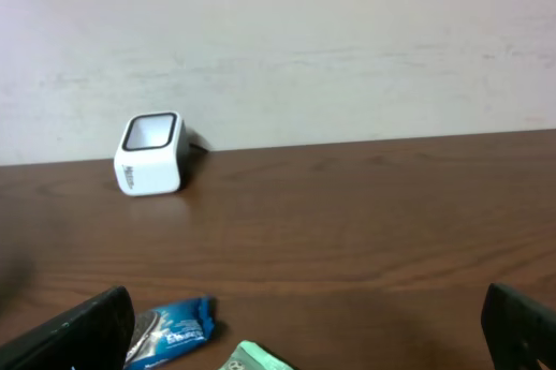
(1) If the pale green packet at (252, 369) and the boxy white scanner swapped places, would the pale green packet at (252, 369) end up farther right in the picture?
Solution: no
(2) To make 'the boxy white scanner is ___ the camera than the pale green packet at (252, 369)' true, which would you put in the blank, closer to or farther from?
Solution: farther from
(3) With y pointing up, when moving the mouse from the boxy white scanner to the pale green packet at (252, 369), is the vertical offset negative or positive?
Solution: negative
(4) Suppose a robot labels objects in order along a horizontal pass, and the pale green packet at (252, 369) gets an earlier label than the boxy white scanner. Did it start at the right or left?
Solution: right
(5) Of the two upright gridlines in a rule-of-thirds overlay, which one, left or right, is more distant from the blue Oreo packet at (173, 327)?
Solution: right
